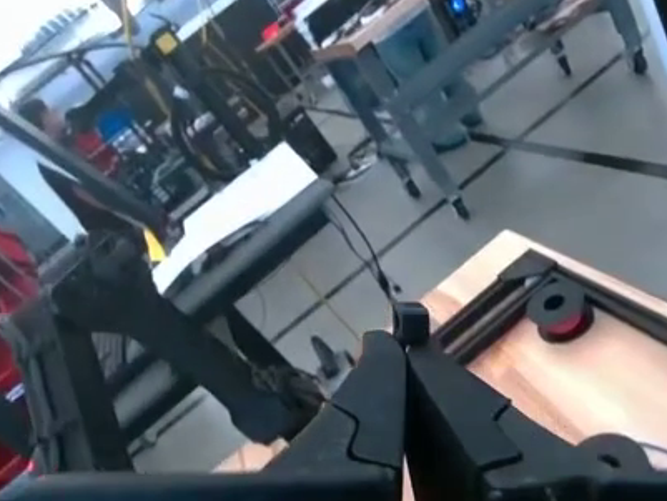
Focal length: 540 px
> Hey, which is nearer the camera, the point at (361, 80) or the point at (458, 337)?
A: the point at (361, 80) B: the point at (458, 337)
B
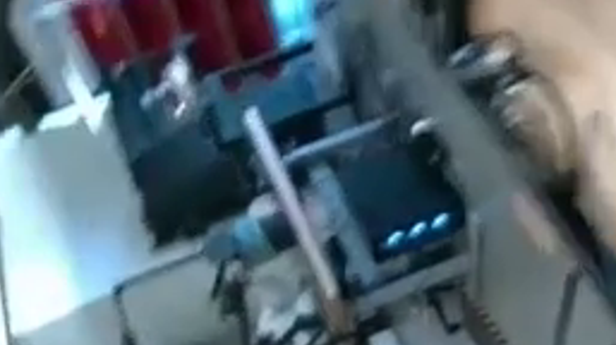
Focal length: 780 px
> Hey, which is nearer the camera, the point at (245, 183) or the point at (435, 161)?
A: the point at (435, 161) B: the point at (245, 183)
A
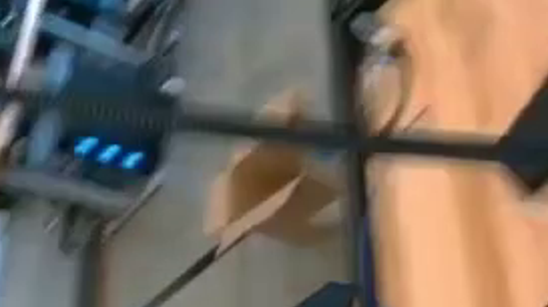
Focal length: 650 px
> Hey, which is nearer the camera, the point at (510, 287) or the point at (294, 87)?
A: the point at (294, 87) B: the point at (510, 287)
B
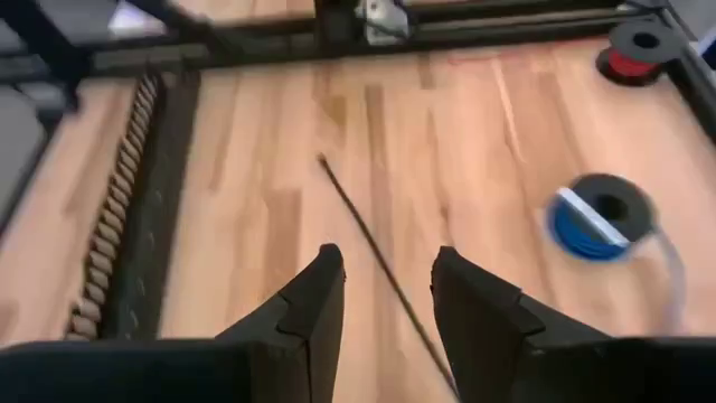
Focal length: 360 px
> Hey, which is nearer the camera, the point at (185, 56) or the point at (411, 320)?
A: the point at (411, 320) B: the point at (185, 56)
A
